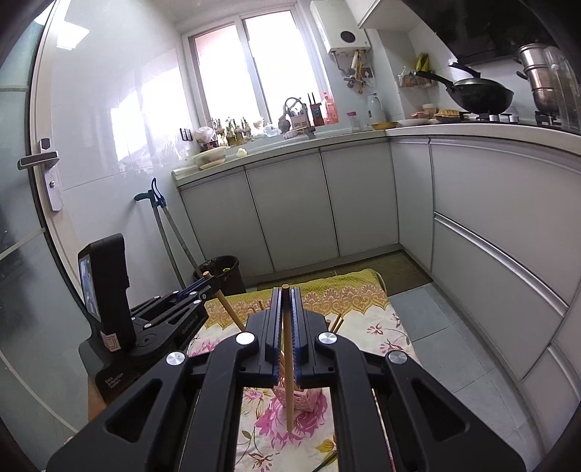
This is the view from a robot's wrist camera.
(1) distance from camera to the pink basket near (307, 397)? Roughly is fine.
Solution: About 13 inches
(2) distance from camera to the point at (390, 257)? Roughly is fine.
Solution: About 52 inches
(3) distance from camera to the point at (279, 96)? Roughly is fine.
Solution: About 61 inches
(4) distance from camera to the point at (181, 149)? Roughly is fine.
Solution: About 49 inches
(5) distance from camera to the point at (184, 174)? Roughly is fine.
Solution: About 47 inches
